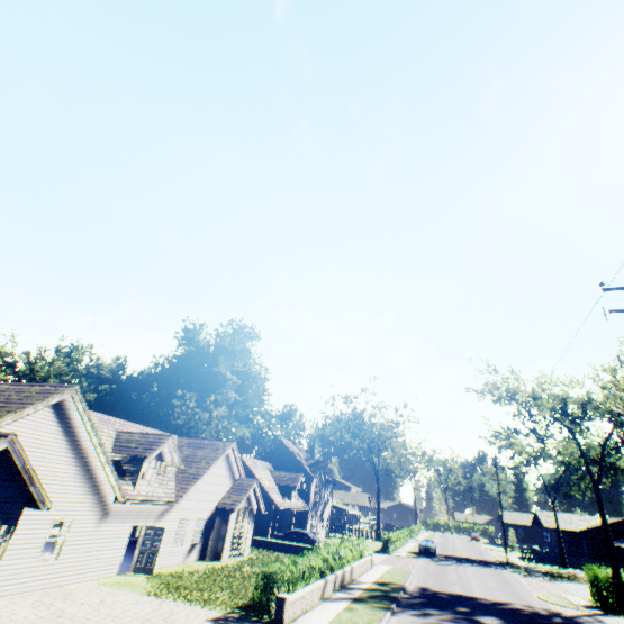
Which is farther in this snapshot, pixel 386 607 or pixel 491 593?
pixel 491 593

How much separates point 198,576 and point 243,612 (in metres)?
6.70

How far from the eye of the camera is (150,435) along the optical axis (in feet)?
76.9

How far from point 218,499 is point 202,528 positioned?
2.23m

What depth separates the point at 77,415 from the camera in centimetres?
1768

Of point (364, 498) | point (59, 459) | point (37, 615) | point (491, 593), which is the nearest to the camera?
point (37, 615)

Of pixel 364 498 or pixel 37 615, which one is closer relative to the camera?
pixel 37 615

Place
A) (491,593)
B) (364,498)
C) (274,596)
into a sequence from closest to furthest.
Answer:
(274,596) < (491,593) < (364,498)

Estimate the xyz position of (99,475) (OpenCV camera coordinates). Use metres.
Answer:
(-10.50, 8.15, 18.76)

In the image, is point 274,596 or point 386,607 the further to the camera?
point 386,607

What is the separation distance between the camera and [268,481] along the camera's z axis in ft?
134

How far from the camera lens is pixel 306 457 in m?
54.3

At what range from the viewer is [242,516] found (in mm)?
31051

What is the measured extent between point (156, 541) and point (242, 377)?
6004cm

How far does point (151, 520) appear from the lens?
21.8 metres

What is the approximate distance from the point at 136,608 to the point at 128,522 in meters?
6.12

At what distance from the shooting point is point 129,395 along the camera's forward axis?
72.2 metres

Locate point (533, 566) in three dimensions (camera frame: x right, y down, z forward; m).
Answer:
(28.19, 32.37, 45.87)

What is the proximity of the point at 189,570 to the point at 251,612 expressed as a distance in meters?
8.21

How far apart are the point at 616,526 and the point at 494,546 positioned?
25149 millimetres

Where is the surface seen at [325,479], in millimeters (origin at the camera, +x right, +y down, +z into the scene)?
(2061, 23798, 51823)

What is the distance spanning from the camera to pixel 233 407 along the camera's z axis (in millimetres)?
80424

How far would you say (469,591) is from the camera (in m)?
25.3
